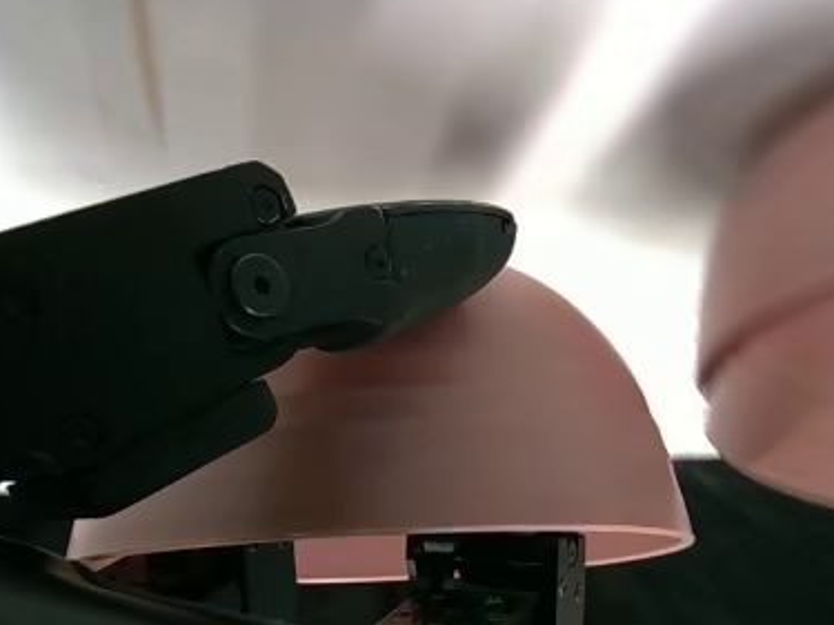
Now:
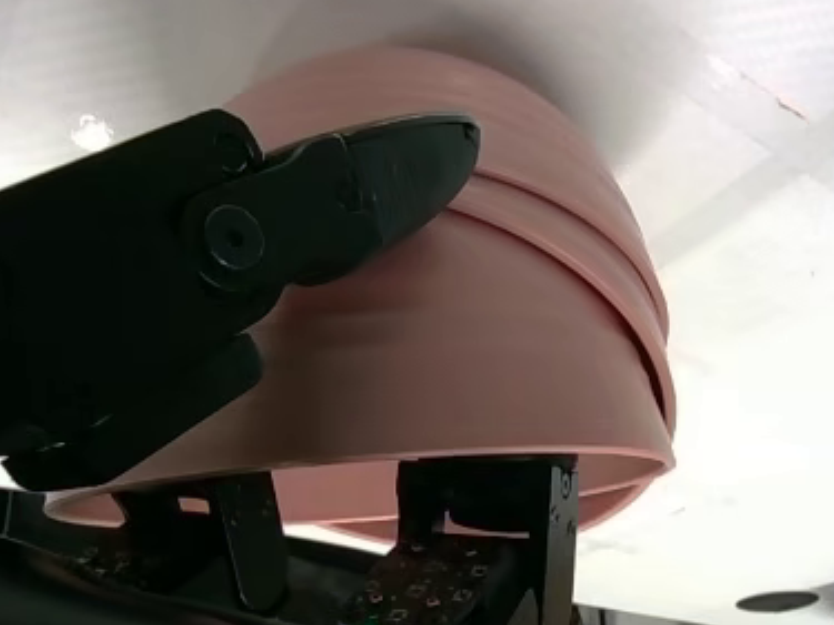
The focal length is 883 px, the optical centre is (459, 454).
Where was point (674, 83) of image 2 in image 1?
out of view
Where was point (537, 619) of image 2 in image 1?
on the gripper
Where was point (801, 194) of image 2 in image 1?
out of view
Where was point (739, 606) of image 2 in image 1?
out of view
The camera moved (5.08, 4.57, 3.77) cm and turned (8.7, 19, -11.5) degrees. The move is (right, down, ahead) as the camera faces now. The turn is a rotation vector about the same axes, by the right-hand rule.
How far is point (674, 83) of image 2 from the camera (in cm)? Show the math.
Same point in image 1: out of view, so can't triangulate
Estimated depth ~ 20.0 cm
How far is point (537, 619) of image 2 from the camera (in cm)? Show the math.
Same point in image 1: it moves with the camera, so can't triangulate
Estimated depth ~ 13.0 cm
